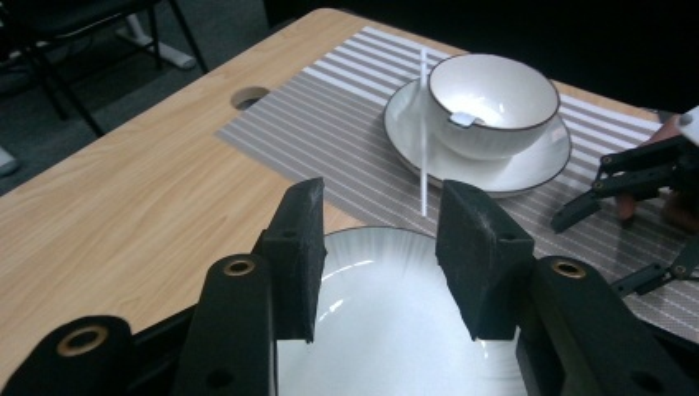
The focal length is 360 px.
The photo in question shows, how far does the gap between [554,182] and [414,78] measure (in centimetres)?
21.0

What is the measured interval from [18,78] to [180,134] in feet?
5.502

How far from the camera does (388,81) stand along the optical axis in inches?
17.69

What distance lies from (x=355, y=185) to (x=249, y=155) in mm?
115

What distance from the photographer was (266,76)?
45.7cm

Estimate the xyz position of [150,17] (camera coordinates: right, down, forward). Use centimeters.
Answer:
(-72.1, -65.8, 128.8)

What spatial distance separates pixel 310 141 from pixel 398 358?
23.2cm

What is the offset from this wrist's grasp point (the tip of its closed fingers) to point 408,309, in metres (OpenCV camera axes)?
(0.032, 0.072, 0.143)

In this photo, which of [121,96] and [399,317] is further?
[121,96]

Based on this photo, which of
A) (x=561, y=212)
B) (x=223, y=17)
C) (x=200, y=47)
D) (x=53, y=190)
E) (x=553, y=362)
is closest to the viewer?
(x=553, y=362)

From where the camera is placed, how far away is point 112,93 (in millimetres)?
1434

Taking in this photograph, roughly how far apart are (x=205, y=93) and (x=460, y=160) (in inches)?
12.25

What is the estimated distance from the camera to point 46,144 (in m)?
1.250

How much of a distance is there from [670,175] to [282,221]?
11.98 inches

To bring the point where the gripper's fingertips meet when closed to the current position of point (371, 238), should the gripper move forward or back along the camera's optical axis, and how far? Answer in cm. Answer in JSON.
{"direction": "forward", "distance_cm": 15.3}

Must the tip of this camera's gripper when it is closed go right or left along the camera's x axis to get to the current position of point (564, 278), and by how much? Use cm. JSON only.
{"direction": "right", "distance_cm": 3.1}

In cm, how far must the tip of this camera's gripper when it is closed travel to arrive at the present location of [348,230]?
15.1

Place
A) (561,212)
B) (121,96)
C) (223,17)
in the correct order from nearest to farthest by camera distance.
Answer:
(561,212) < (121,96) < (223,17)

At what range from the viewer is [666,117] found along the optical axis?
0.406m

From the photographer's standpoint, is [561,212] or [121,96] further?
[121,96]

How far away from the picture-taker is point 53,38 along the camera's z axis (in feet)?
3.048

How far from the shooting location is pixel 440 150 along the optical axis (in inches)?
14.15

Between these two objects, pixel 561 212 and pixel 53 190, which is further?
pixel 53 190

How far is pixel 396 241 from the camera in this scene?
266 millimetres

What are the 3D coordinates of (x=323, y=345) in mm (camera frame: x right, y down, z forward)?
(-17, 98, 239)

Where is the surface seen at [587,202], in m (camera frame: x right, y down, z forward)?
(0.190, 0.003, 0.284)

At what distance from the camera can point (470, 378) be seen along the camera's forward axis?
0.752 feet
